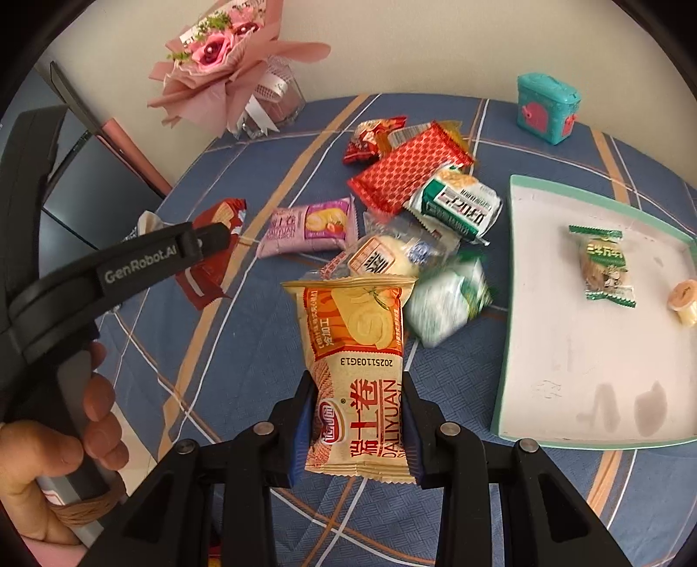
**Question:** For this image, determine the depth of the spot at pixel (283,93).
**Answer:** approximately 0.314 m

**Question:** For this image, determine the depth of the spot at pixel (444,424).
**Answer:** approximately 0.078 m

**Question:** For this image, determine the depth of the spot at pixel (277,356).
**Answer:** approximately 0.236 m

**Question:** For this image, determine the depth of the spot at pixel (431,344).
**Answer:** approximately 0.185 m

